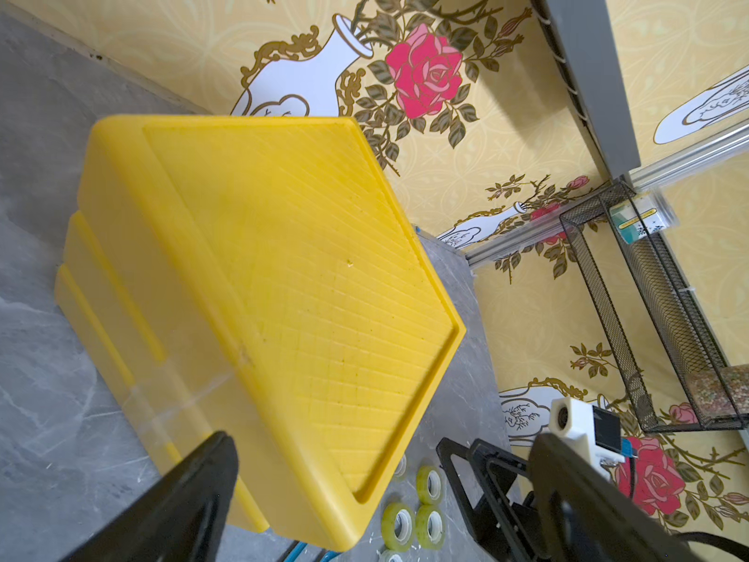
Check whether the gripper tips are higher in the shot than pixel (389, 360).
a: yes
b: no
b

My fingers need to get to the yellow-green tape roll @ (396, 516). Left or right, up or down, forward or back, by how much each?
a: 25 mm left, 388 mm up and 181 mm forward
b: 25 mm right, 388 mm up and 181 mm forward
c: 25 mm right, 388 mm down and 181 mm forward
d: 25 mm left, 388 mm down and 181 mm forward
c

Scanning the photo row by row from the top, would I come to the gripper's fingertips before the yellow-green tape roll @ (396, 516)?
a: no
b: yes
b

